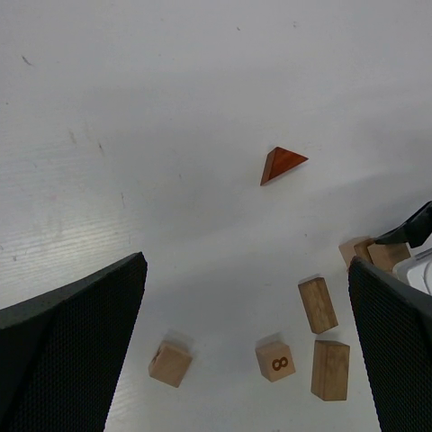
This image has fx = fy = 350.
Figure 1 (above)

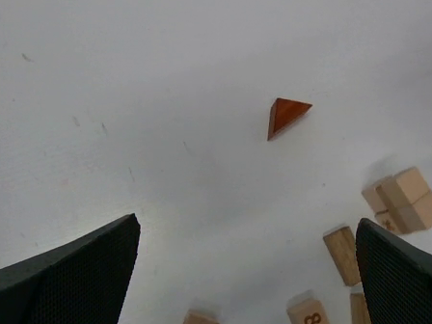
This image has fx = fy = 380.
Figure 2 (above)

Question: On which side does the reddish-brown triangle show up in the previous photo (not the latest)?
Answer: right

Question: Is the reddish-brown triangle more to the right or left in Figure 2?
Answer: right

